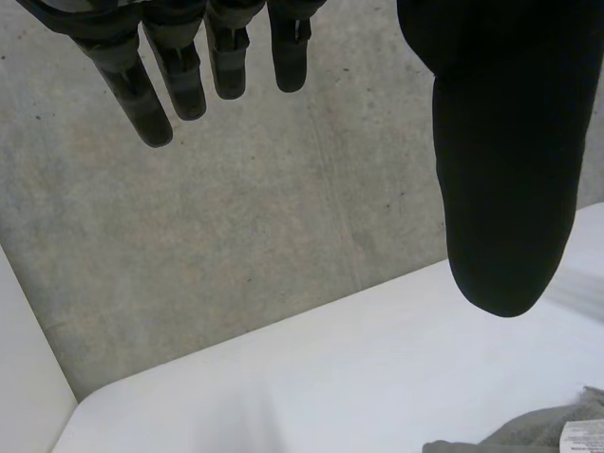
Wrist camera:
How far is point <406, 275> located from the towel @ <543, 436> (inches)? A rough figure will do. 18
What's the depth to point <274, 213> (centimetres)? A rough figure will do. 70
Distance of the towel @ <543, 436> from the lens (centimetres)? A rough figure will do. 33
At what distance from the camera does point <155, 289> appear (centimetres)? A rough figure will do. 67
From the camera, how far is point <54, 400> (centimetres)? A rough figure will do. 59
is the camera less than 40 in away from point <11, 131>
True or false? True.
